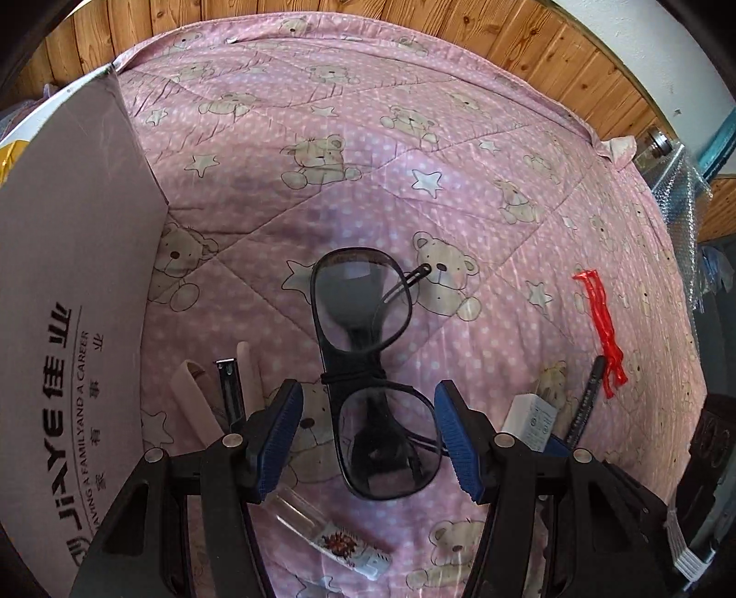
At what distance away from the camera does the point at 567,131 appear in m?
0.372

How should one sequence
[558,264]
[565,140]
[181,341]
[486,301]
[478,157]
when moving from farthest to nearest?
1. [565,140]
2. [478,157]
3. [558,264]
4. [486,301]
5. [181,341]

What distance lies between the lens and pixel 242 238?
0.161 metres

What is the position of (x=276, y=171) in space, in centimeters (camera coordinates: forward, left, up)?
(18.1, 6.7, 10.3)

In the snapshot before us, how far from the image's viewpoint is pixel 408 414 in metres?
0.150

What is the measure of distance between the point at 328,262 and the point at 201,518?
16.6 cm

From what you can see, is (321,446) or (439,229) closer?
(321,446)

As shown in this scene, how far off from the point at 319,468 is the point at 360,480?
0.90 inches

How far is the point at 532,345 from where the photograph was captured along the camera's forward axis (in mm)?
182

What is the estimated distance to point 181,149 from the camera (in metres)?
0.171

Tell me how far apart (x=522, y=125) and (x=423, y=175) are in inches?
10.46

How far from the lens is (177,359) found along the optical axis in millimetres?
131

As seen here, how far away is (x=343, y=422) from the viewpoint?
12.5 cm

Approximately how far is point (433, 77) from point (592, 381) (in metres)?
0.424

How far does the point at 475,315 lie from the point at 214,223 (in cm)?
18.3

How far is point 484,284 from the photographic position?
0.188m

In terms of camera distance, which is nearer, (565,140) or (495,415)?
(495,415)

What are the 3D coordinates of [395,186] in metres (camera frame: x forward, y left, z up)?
(0.199, -0.021, 0.095)

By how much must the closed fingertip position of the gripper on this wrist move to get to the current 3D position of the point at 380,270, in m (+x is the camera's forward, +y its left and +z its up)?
(0.034, -0.007, 0.059)

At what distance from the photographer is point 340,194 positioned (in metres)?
0.185

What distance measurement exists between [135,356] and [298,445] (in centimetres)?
10.5

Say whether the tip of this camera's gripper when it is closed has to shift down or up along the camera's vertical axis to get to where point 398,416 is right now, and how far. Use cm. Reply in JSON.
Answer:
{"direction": "down", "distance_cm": 2.3}

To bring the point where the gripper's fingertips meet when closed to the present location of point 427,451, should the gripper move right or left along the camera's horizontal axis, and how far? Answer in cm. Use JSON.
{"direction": "right", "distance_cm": 3.2}

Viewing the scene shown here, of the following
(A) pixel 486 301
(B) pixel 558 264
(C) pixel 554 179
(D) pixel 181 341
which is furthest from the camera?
(C) pixel 554 179

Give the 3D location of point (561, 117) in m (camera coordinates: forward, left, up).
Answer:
(0.361, -0.386, 0.387)

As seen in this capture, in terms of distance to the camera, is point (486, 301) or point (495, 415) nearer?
point (495, 415)

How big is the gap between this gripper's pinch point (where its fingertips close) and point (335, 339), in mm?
28
